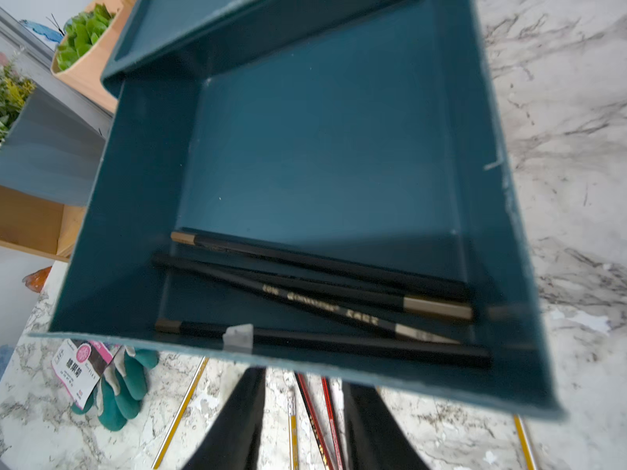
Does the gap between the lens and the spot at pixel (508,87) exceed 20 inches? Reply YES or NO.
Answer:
NO.
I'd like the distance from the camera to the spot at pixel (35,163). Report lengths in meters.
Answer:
Approx. 0.291 meters.
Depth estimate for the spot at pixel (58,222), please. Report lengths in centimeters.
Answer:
Approx. 39.5 centimeters.
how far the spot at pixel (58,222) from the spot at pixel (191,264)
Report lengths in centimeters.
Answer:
Approx. 42.7 centimeters.
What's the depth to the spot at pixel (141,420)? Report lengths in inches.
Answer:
Approx. 12.5 inches.
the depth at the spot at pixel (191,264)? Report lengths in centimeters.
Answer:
Approx. 14.1 centimeters.
